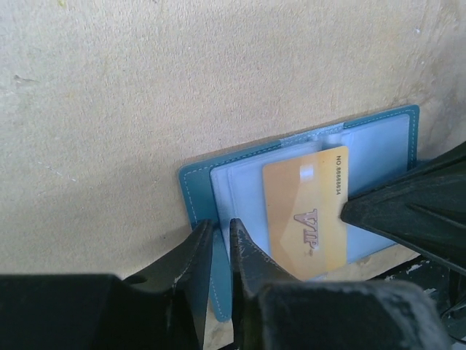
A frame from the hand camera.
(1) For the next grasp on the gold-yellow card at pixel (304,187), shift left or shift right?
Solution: I'm going with right.
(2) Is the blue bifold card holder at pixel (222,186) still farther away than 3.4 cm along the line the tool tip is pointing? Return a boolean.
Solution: false
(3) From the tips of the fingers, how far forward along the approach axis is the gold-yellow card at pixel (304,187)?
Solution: 2.5 cm ahead.
